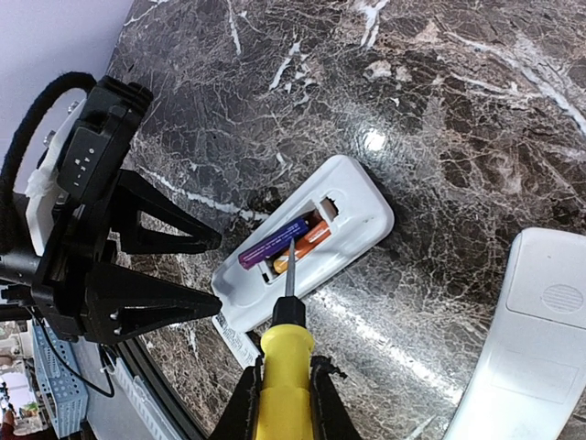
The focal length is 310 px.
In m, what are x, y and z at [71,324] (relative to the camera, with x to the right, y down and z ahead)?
(-0.113, 0.056, 0.135)

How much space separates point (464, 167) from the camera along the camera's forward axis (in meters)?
0.130

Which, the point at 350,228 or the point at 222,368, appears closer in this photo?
the point at 350,228

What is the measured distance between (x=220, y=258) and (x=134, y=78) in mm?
292

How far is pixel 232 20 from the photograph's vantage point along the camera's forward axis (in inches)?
9.24

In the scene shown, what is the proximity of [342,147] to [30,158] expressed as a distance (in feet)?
1.926

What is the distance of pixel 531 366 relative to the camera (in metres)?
0.092

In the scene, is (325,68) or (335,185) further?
(325,68)

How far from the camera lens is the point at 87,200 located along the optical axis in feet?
0.391

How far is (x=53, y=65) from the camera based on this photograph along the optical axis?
395mm

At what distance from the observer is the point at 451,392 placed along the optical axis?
0.418 feet

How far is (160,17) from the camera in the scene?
12.78 inches

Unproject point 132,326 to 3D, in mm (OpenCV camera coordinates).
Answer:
(-90, 63, 164)

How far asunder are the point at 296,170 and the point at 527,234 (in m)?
0.133

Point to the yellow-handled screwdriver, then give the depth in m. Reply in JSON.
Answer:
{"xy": [286, 353], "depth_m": 0.095}

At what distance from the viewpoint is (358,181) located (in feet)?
0.478

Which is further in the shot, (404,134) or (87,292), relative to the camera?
(404,134)

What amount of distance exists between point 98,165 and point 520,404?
20.1 cm
